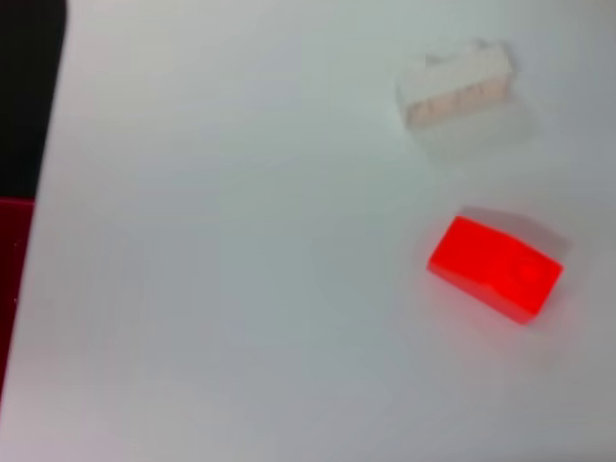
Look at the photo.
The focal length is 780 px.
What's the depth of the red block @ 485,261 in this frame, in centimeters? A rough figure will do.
It's 20 cm away.
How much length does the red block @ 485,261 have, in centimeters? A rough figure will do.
That's around 3 cm.
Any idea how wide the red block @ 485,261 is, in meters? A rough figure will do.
Looks like 0.02 m.
